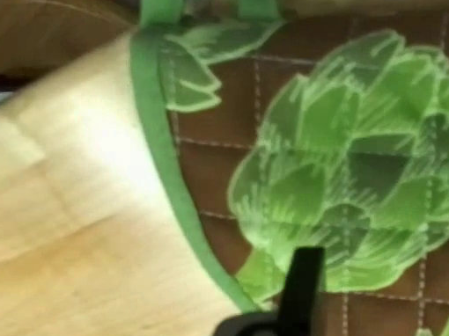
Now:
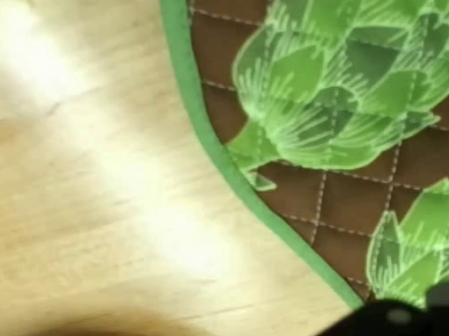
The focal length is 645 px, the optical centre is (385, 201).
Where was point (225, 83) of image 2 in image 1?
[223, 212]
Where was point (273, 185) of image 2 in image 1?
hidden
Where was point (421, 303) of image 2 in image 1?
out of view
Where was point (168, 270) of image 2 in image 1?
out of view
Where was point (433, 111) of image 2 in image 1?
out of view
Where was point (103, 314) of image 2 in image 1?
out of view
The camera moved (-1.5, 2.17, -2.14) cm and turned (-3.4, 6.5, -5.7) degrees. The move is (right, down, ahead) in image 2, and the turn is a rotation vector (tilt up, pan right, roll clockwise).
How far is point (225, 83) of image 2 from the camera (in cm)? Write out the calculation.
In image 1: (223, 212)
Lens distortion: small
Without the rotation = (223, 212) rotated by (3.4, -6.5, 5.7) degrees = (144, 153)
Shift in x = 144 - 225 = -81 px
Pixels from centre = 144 - 385 = -241 px
Depth = (focal length × move right - pixels from centre × move ahead) / shift = (645 × (-1.5) - (-241) × (-2.14)) / (-81) = (-967.5 - 515.74) / (-81) = -1483.24 / (-81) = 18.3 cm
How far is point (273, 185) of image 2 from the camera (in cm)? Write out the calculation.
In image 1: hidden, so can't triangulate
Estimated depth ≈ 20.6 cm
